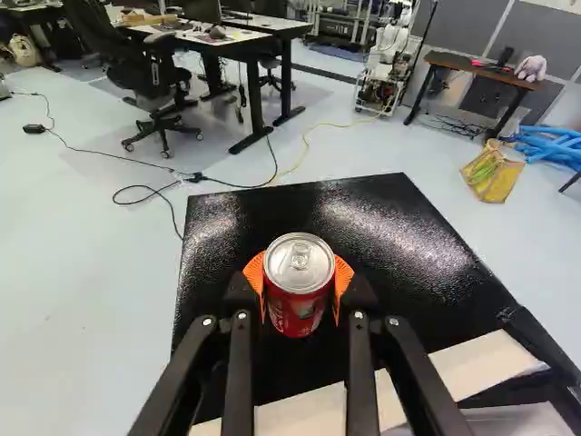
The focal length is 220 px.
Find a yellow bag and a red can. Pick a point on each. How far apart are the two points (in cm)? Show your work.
Yellow bag: pixel (491, 174), depth ≈ 168.1 cm
Red can: pixel (300, 259), depth ≈ 17.6 cm
Gap across the image ≈ 157.3 cm
Depth gap = 168.1 − 17.6 = 150.5 cm
Straight-line distance = √(gap across the image² + depth gap²) = √(157.3² + 150.5²) = 217.7 cm
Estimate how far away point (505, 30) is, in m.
2.087
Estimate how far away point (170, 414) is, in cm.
8.2
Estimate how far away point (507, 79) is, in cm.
191.3
